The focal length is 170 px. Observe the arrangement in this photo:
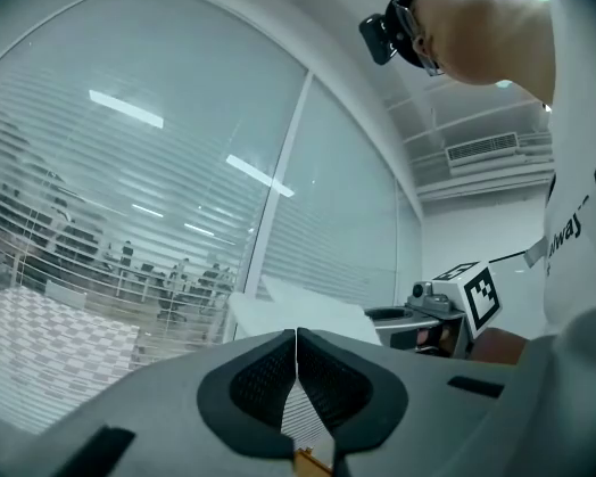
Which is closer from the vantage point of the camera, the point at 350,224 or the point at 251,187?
the point at 251,187

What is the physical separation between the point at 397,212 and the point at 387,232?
1.112 ft

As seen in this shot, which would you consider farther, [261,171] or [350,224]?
[350,224]

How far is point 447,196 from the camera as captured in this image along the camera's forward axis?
1822 mm

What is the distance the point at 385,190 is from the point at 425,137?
5.125 ft

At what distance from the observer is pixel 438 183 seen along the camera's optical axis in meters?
1.775

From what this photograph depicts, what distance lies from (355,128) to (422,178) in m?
1.790

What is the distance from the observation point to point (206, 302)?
0.351 meters

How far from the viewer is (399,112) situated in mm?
1659

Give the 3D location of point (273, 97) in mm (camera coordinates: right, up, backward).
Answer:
(-88, 541, -550)

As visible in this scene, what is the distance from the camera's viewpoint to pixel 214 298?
0.364m

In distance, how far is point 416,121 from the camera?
5.467 ft

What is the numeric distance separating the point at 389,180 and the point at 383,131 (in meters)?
0.526

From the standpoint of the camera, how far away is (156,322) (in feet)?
0.889

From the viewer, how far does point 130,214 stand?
260mm

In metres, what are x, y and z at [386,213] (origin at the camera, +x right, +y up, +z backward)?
(0.610, 0.176, -1.121)

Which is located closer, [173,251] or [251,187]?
[173,251]
